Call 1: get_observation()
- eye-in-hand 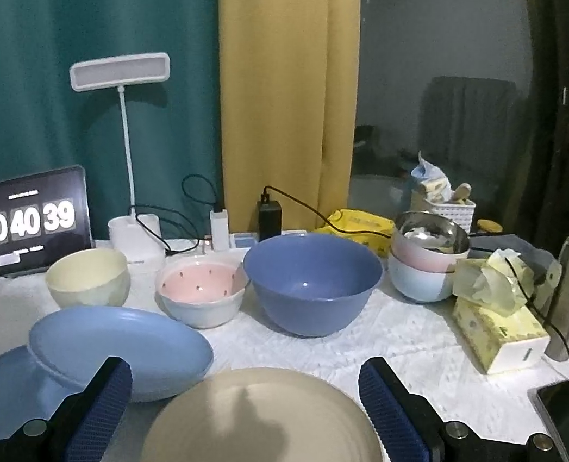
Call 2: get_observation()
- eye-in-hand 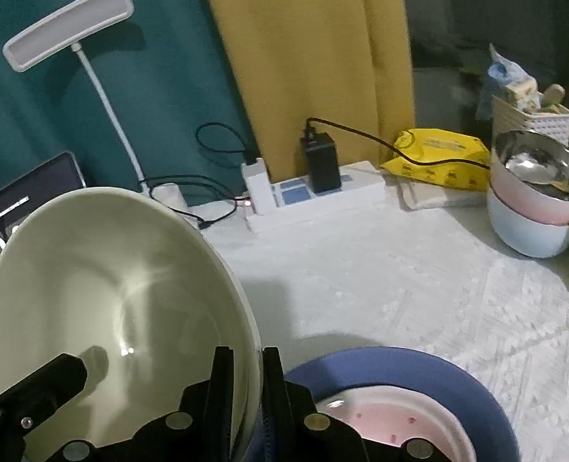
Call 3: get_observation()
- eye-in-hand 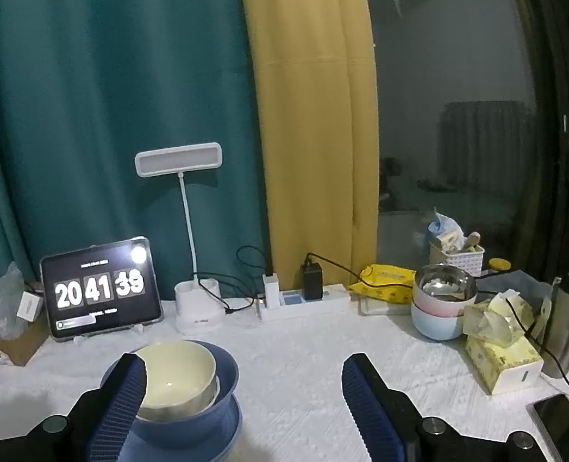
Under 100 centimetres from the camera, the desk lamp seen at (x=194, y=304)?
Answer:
Yes.
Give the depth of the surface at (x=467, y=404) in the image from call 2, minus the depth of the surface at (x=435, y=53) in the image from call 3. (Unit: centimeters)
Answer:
-78.0 centimetres.
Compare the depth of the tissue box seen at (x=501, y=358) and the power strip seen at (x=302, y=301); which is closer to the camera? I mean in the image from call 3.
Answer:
The tissue box.
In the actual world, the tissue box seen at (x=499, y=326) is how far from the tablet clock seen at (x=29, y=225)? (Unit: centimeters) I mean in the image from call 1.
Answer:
72.0 centimetres.
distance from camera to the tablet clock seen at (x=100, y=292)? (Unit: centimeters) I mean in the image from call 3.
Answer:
60.0 centimetres.
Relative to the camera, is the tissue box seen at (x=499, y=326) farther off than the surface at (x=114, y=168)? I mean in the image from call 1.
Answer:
No.
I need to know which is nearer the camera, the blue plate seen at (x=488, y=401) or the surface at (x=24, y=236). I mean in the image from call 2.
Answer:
The surface at (x=24, y=236).
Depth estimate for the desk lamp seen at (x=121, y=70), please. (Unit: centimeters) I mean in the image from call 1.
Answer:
41.7 centimetres.
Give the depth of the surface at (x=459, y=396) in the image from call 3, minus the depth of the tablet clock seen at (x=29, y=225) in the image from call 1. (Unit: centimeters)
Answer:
-6.9 centimetres.
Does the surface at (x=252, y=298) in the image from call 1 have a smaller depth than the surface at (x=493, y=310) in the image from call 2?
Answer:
No.
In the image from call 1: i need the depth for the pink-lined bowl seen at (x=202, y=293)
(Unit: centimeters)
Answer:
45.2 centimetres.
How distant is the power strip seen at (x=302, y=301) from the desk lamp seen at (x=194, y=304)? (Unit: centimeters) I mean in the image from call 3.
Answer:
21.8 centimetres.
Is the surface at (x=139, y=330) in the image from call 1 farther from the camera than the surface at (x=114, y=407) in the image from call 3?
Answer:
Yes.
